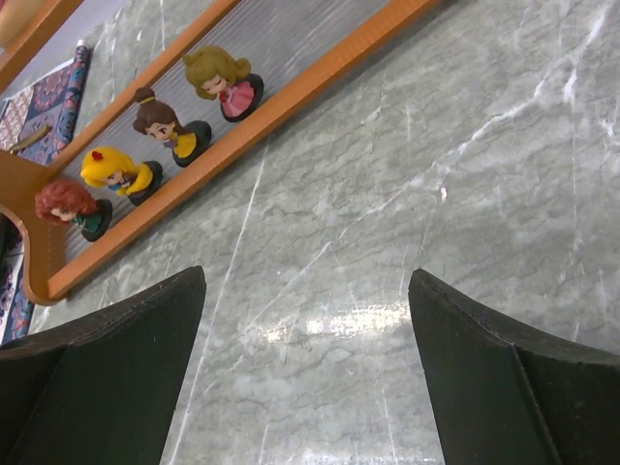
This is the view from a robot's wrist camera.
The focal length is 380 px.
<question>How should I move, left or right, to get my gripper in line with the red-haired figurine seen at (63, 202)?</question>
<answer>Left</answer>
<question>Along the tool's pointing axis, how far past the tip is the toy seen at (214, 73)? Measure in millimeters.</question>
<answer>190 mm</answer>
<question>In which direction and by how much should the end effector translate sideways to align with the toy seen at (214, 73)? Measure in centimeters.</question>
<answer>Left 7.3 cm</answer>
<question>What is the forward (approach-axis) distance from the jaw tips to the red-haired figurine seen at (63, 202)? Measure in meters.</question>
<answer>0.156 m</answer>
